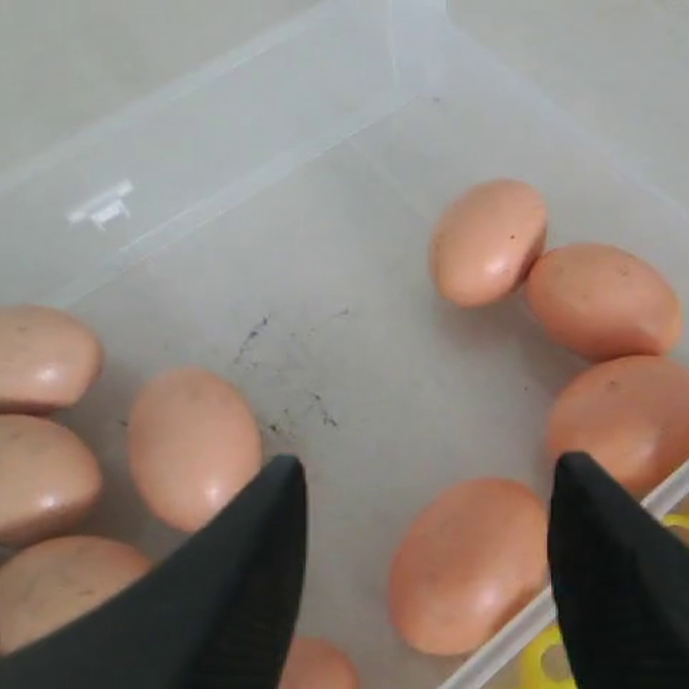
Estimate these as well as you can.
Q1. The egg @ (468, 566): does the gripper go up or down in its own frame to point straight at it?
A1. It's down in the gripper's frame.

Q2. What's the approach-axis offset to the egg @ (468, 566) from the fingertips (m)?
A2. Estimated 0.066 metres.

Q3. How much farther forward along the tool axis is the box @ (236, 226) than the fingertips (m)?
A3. 0.223 metres ahead.

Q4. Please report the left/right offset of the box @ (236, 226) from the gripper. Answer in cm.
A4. 8.8 centimetres to the left or so.

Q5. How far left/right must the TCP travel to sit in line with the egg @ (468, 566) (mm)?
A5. It's 12 millimetres to the right.

